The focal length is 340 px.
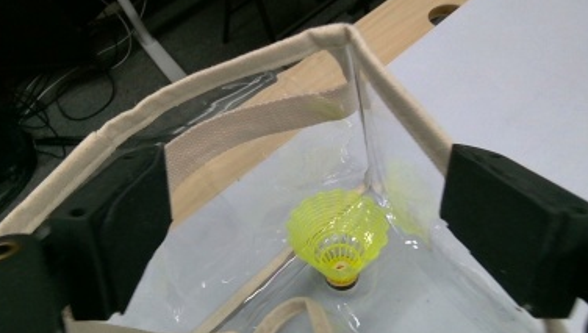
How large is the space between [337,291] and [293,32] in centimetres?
131.8

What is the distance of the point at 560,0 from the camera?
0.396m

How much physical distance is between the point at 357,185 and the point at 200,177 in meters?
0.158

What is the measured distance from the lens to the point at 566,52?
35.8 centimetres

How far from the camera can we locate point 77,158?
137mm

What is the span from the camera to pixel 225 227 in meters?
0.315

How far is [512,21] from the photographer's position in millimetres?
392

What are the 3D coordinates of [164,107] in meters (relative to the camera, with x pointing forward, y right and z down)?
(0.150, -0.058, -0.027)

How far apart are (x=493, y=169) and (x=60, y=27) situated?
160.9 centimetres

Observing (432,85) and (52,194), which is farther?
(432,85)

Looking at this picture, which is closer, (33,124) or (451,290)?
(451,290)

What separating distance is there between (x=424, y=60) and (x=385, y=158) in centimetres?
13.7

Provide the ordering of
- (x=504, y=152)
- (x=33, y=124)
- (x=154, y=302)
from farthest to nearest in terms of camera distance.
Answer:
(x=33, y=124) → (x=504, y=152) → (x=154, y=302)

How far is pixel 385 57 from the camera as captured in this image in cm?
42.3

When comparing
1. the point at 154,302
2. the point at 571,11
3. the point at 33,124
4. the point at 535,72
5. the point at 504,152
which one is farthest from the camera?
the point at 33,124

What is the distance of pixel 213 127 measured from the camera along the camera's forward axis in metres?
0.181

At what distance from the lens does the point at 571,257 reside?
0.225 ft

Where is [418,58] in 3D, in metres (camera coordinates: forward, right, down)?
(0.385, 0.140, -0.122)

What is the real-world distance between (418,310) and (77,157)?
245 millimetres

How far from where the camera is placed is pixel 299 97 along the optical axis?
0.549 ft

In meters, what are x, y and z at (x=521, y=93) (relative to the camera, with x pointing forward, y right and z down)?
(0.342, 0.226, -0.073)

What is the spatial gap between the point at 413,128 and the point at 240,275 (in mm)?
224
